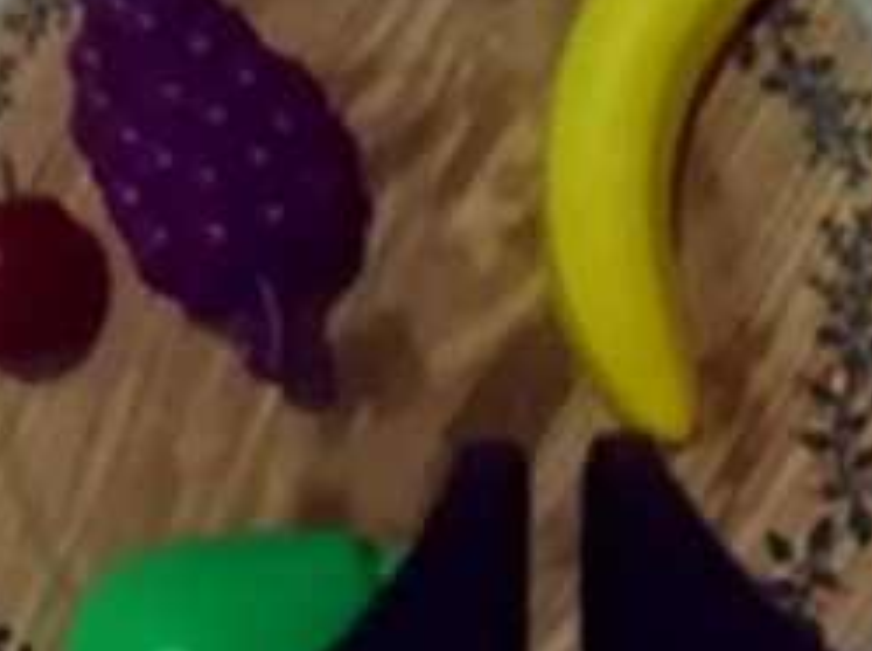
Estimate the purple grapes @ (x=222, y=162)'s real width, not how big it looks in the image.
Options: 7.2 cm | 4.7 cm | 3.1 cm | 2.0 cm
7.2 cm
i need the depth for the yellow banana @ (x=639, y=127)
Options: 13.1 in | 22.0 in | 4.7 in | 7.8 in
13.1 in
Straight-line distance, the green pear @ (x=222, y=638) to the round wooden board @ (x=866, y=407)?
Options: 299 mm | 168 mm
168 mm
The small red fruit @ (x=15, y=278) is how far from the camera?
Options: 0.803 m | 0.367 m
0.367 m
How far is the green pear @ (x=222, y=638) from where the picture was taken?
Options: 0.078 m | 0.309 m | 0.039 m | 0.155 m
0.309 m
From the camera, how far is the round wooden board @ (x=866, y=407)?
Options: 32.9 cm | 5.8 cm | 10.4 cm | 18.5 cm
32.9 cm
